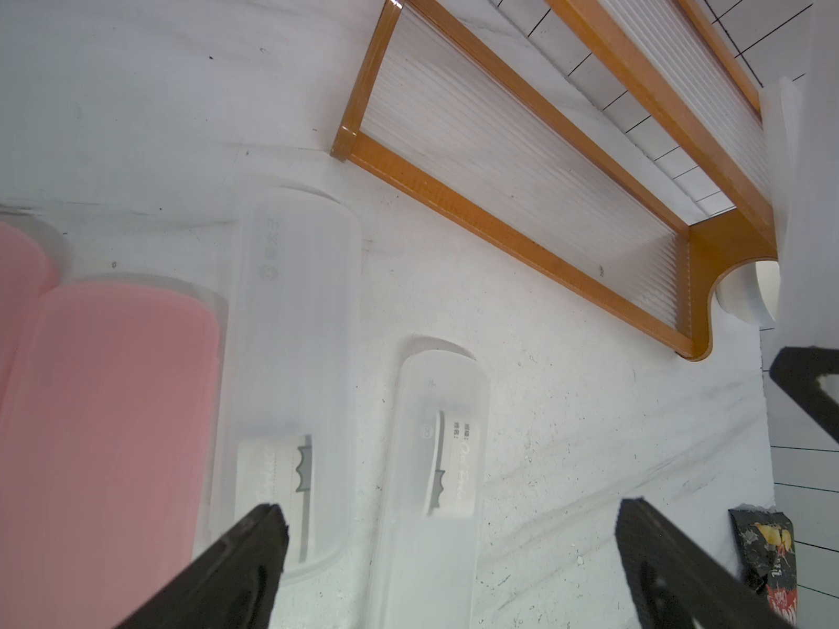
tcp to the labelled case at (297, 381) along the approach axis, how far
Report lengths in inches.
Around 4.7 inches
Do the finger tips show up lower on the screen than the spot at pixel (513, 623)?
No
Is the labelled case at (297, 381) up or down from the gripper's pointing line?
Down
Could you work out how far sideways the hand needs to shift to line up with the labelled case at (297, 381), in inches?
Left by 3.5 inches
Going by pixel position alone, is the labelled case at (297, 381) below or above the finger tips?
Above
